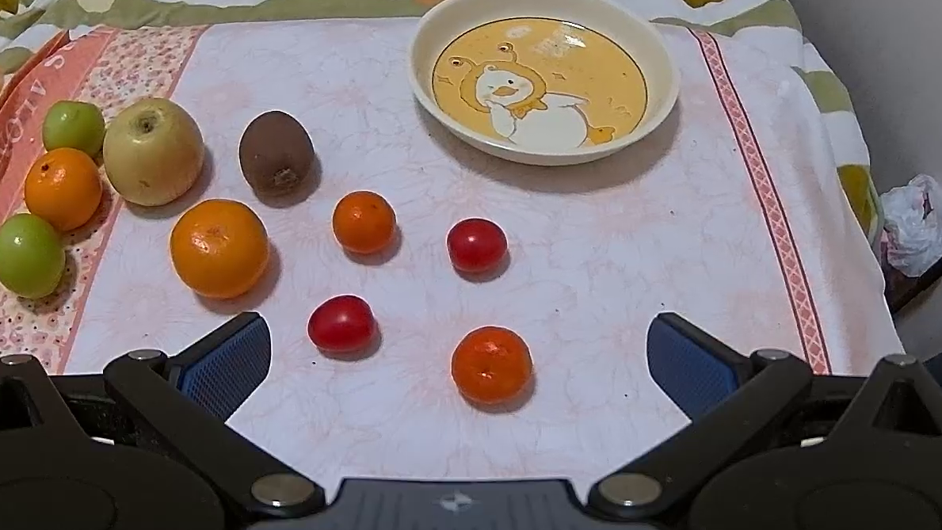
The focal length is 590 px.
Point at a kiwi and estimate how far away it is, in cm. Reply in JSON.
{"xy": [276, 150], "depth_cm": 36.0}
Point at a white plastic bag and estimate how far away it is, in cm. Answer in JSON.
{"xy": [918, 222], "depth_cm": 65.6}
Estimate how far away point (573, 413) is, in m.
0.29
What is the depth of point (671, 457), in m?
0.06
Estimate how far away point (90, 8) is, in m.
0.87
